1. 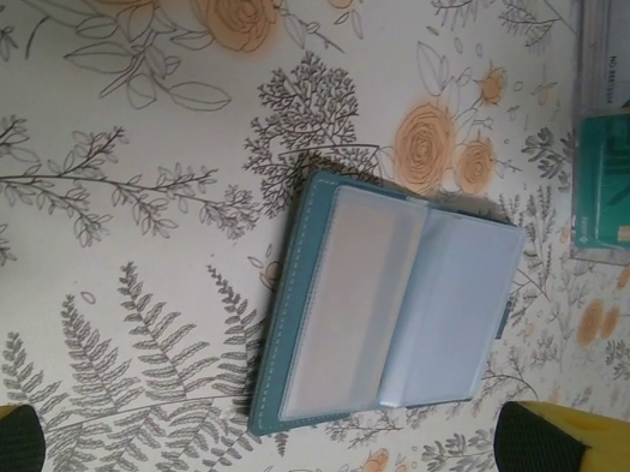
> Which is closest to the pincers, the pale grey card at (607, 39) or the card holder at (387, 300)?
The card holder
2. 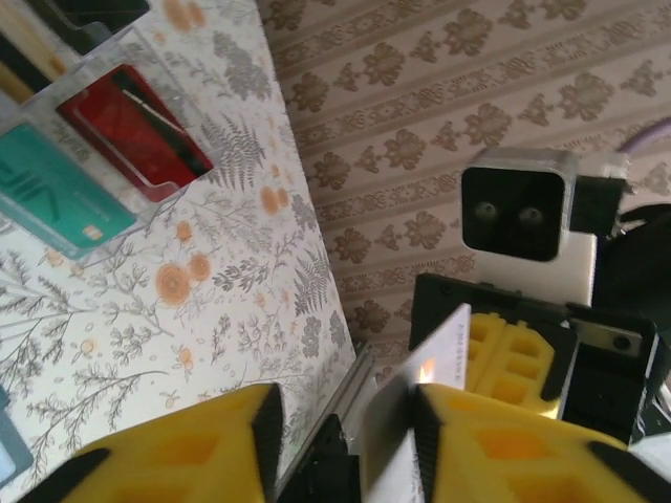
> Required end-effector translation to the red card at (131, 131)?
Left 14.0 cm, up 2.7 cm and forward 20.6 cm
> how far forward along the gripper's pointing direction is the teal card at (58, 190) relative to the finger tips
About 17.3 cm
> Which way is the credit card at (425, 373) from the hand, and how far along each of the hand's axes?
Right 1.8 cm, up 0.6 cm and forward 0.3 cm
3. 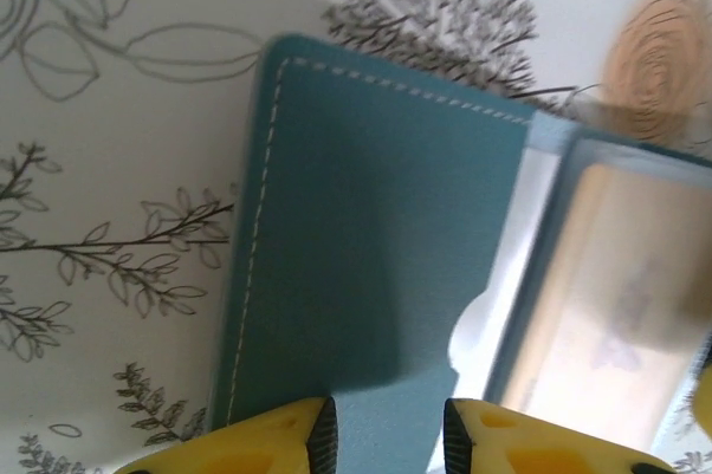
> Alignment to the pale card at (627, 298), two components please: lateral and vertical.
Right 6.0 cm and up 1.0 cm
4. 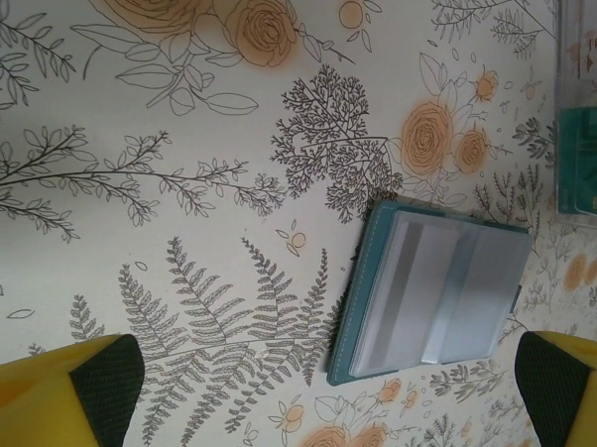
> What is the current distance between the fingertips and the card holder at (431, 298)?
About 15.4 cm
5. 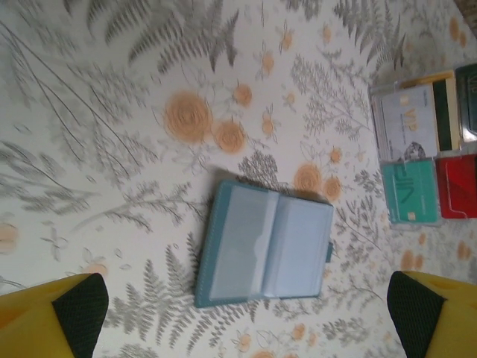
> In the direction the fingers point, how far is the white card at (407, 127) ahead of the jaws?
About 27.6 cm
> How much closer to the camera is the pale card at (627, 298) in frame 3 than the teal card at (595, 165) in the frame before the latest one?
15.9 cm
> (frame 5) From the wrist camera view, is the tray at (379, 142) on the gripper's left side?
No
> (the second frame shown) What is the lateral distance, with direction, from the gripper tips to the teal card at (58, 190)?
Left 17.7 cm
